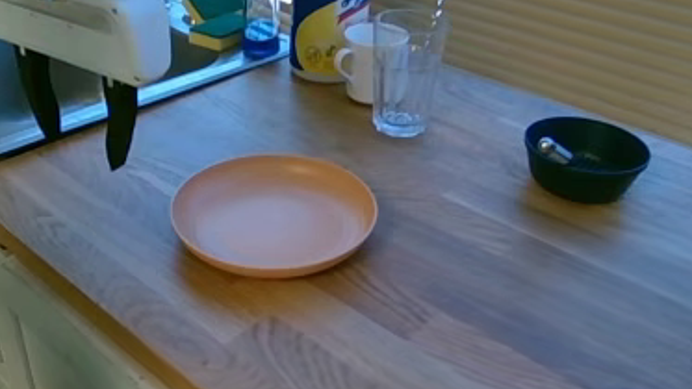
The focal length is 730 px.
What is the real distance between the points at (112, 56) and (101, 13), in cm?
3.3
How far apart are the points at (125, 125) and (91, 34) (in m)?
0.09
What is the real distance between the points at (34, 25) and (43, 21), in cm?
1.4
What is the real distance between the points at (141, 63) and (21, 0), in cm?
13.9
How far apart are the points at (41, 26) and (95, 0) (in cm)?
8.5
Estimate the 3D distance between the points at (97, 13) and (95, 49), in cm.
2.9
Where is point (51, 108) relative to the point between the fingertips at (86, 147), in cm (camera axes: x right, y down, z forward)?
-3.4, -3.6, 0.3
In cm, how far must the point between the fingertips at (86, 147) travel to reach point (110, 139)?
5.5
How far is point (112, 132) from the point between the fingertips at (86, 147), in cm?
6.3
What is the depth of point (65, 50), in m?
0.60
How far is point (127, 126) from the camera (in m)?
0.64
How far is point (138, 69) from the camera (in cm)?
56.3
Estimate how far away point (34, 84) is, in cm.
66.3
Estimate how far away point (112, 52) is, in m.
0.57
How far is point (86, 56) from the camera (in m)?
0.59
